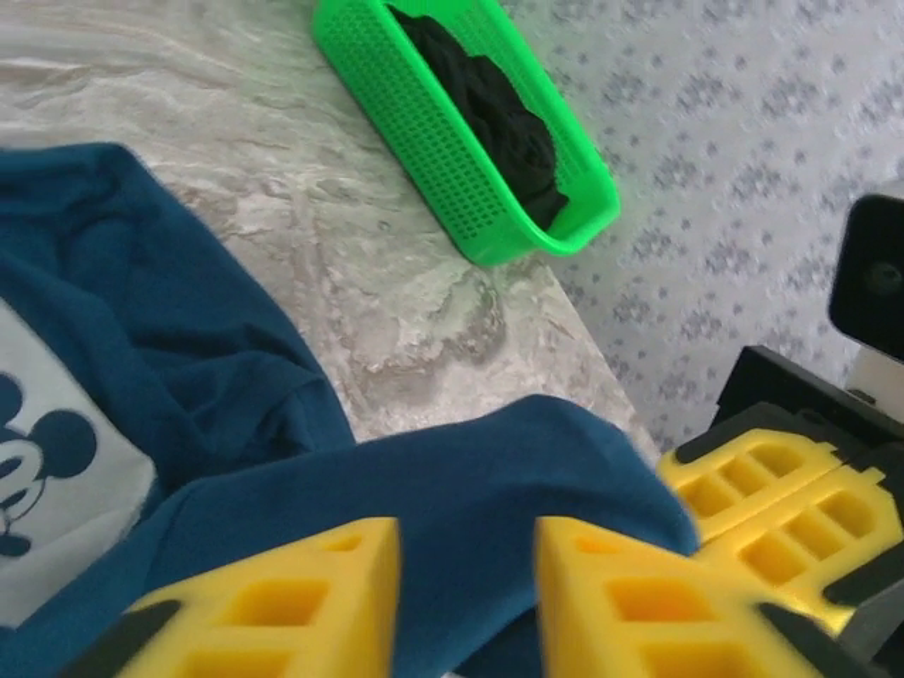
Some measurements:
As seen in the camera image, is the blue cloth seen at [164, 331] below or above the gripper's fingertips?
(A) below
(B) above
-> B
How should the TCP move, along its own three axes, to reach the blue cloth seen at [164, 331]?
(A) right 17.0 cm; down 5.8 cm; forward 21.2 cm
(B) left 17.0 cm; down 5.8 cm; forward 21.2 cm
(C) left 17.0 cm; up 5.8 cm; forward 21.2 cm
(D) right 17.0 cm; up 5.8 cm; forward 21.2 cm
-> B
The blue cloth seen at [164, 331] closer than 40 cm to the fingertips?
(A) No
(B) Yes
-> B
